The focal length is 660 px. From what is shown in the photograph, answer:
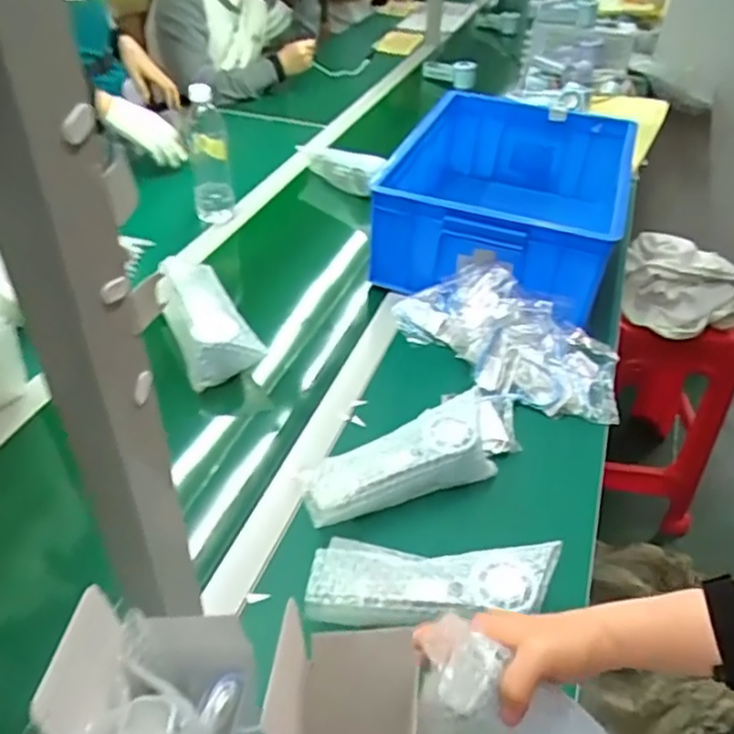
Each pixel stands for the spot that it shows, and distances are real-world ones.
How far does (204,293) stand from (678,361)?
0.946m

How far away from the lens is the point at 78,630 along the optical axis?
340 millimetres

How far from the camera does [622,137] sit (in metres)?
1.108

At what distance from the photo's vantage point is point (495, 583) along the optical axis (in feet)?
1.852

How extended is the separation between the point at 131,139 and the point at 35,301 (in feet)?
3.364

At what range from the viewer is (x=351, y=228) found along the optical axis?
131.4cm

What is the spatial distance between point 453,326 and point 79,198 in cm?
64.5

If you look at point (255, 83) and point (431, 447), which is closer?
point (431, 447)

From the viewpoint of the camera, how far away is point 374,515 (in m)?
0.688

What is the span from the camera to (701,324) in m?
1.262

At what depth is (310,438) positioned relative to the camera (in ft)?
3.272

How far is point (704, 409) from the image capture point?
1408mm

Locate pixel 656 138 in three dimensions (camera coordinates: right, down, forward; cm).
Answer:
(60.7, -47.9, 137.4)

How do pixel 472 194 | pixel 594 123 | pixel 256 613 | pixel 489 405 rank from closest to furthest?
pixel 256 613 < pixel 489 405 < pixel 594 123 < pixel 472 194

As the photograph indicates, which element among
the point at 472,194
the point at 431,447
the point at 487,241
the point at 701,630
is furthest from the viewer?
the point at 472,194

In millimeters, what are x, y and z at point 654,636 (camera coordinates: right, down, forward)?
(178, 168, 408)

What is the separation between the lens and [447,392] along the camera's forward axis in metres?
0.826

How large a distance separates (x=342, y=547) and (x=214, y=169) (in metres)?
0.767

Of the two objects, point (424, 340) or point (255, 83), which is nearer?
point (424, 340)

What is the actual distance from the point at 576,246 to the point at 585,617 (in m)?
0.559

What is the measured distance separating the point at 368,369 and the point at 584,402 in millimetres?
302

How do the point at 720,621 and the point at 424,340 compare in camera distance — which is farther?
the point at 424,340

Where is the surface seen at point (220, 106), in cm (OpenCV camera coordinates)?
(-34.9, -62.2, 156.5)
